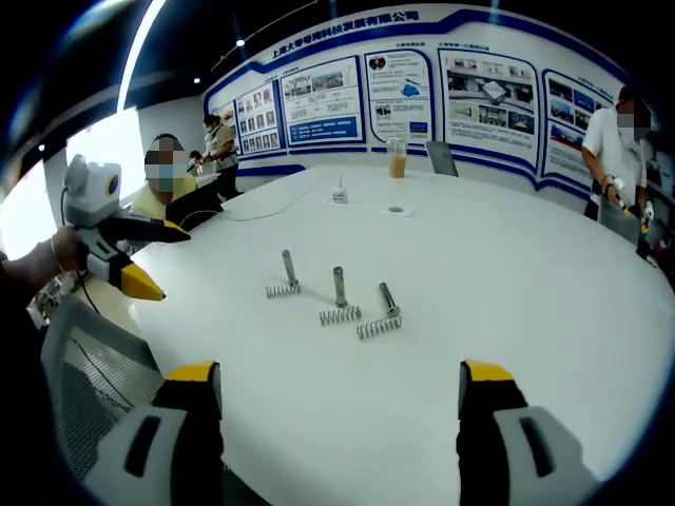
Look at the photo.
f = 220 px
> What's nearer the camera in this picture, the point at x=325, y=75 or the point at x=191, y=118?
The point at x=325, y=75.
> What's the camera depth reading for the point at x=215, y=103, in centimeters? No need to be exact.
297 centimeters.
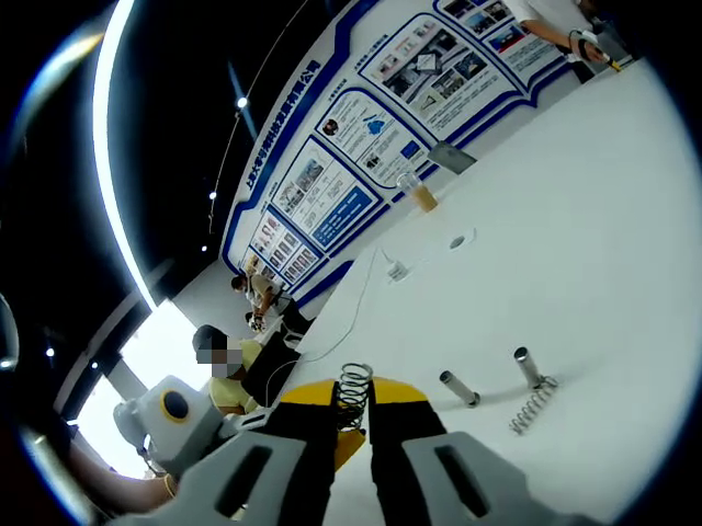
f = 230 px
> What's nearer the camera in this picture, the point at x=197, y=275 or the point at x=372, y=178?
The point at x=372, y=178.
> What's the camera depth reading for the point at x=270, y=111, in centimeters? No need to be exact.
205 centimeters.
